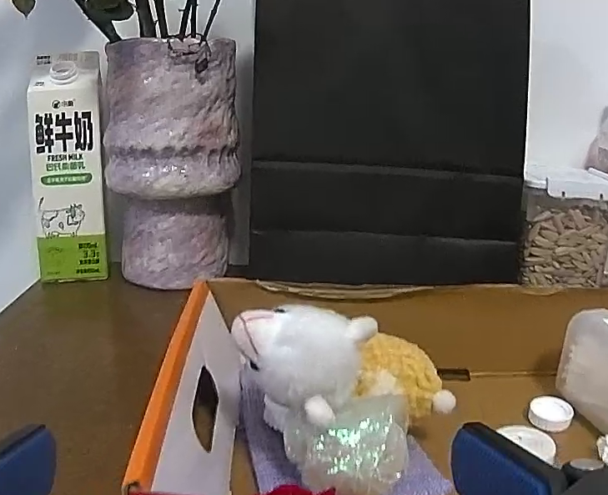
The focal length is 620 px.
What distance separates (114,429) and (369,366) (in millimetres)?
163

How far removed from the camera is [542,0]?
624mm

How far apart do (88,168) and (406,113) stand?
31.2cm

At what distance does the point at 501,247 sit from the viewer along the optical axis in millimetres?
578

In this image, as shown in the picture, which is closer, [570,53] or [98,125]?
[98,125]

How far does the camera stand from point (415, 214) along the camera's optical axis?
57.5 cm

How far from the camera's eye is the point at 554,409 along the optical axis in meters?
0.377

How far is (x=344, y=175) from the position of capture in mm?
569

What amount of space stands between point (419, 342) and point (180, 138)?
27.8cm

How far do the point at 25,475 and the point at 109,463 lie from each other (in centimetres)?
23.3

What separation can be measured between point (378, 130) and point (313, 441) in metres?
0.347

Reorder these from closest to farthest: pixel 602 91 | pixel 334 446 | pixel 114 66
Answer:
pixel 334 446 → pixel 114 66 → pixel 602 91

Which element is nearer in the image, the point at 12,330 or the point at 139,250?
the point at 12,330

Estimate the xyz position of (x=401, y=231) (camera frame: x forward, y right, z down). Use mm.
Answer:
(579, 91, -15)

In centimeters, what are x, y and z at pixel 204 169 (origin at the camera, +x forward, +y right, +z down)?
(56.7, -9.1, -7.2)

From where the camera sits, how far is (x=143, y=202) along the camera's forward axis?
23.02 inches

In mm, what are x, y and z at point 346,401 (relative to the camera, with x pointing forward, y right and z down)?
(288, 21, 73)

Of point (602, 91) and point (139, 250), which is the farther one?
point (602, 91)

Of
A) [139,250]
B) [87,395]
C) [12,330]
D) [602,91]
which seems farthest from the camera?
[602,91]

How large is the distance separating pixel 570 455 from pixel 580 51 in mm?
481

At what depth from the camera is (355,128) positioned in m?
0.560

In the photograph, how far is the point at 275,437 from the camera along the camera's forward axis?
1.142 ft

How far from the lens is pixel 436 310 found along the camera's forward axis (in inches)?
16.88
